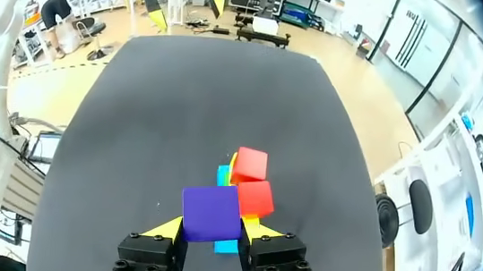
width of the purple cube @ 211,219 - 28mm
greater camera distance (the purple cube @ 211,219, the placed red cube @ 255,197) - the placed red cube
